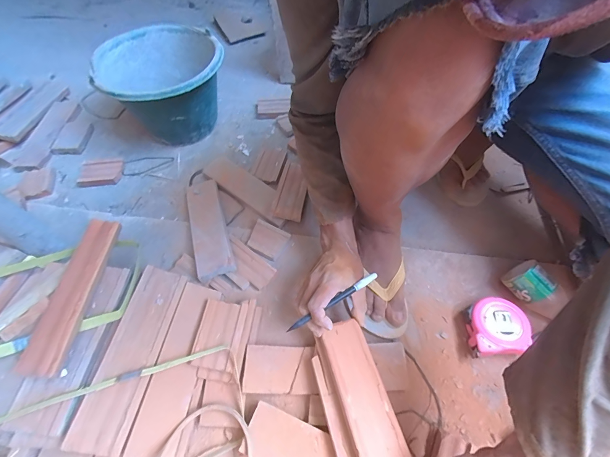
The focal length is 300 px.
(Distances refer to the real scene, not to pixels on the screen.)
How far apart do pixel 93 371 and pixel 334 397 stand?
317 mm

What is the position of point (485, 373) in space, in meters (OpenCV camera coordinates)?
(0.278, 0.224, 0.464)

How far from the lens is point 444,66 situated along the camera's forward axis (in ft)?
0.579

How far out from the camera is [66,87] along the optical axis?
2.789ft

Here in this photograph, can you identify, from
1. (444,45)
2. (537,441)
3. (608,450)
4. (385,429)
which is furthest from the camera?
(385,429)

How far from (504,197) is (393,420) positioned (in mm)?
509

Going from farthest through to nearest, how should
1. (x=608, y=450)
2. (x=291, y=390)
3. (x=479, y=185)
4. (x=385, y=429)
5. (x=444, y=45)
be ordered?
(x=479, y=185) > (x=291, y=390) > (x=385, y=429) > (x=608, y=450) > (x=444, y=45)

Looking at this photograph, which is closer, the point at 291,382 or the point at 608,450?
the point at 608,450

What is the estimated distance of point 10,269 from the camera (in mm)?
435

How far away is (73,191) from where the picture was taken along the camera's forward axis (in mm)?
657

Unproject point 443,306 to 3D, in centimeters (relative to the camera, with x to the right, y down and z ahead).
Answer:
(23.9, 13.5, 52.0)

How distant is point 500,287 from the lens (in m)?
0.527

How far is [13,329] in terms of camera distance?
0.387 meters

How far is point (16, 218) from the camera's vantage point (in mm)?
421

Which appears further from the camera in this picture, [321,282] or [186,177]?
[186,177]

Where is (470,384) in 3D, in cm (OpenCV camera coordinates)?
(25.2, 23.7, 45.7)

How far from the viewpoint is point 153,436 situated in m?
0.382

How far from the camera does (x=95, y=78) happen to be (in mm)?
601

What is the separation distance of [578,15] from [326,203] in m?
0.355

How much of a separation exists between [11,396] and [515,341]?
674mm

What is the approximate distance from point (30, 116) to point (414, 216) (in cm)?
95.9

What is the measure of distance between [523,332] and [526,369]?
18.6cm
